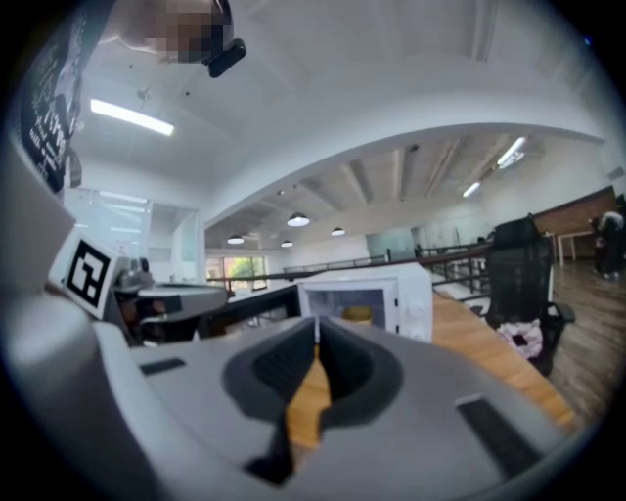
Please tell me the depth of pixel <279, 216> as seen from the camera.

614.9 cm

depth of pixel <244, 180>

210.4 cm

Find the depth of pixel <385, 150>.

133.5 cm

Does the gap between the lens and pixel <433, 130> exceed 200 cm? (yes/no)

no

